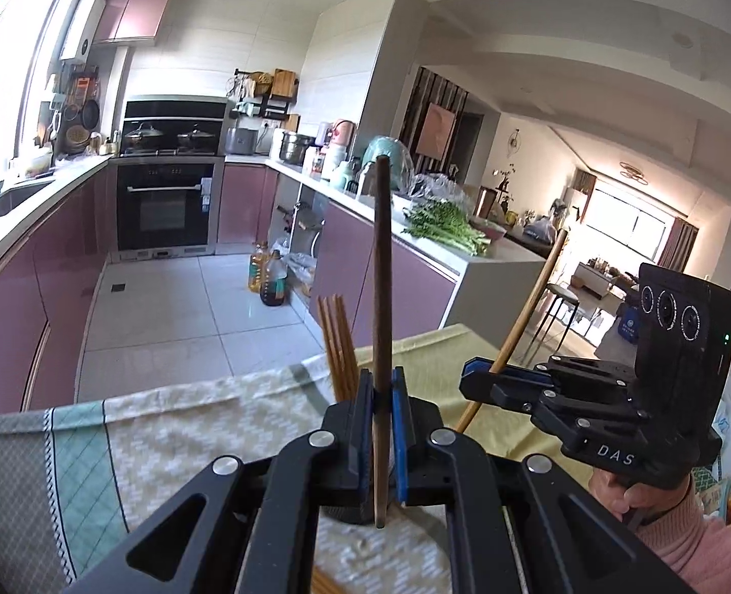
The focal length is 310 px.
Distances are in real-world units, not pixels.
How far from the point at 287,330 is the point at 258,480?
5.555 feet

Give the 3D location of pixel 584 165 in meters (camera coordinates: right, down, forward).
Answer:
(4.885, -2.990, 5.278)

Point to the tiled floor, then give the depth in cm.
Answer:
(174, 315), 152.8 cm

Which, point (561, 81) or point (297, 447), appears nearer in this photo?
point (297, 447)

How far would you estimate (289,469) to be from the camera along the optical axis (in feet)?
0.217

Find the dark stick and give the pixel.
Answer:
(382, 274)

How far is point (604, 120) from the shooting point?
2510mm

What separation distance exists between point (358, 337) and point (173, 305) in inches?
44.85

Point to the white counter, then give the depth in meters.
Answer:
(498, 255), 0.983 meters

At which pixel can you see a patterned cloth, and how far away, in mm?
[174, 437], 272 mm

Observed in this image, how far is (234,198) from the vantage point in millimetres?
2100

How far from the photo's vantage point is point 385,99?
1.658 m

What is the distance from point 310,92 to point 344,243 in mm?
1691

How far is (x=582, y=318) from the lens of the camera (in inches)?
151.75

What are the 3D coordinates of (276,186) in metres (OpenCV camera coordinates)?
(-0.623, -0.760, 2.013)

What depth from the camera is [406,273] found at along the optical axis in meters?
1.022

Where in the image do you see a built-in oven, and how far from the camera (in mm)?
(166, 208), 1842 mm

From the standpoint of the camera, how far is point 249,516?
0.061 meters

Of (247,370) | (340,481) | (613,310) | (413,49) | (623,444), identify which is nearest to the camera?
(340,481)

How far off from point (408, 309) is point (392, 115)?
1.395 metres

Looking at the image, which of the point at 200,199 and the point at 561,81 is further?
the point at 561,81

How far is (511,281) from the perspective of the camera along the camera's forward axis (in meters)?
1.016
